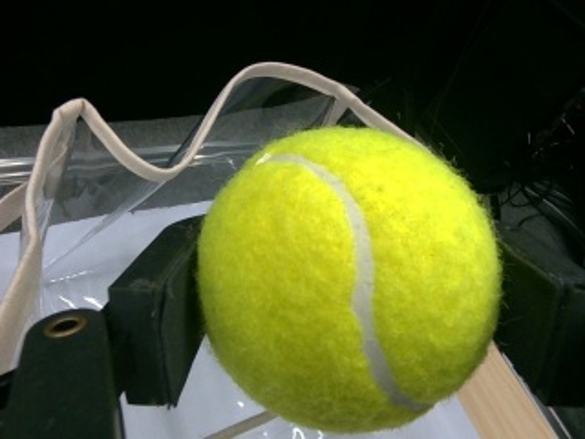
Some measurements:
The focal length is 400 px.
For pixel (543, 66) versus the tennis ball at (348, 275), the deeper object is pixel (543, 66).
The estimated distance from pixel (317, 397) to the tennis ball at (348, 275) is 2.3 cm.
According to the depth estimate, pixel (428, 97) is 138.7 cm from the camera.
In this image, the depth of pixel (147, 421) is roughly 31.1 cm.
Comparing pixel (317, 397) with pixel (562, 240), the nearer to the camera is pixel (317, 397).
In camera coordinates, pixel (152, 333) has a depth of 6.8 cm.
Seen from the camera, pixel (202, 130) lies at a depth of 23.3 cm.
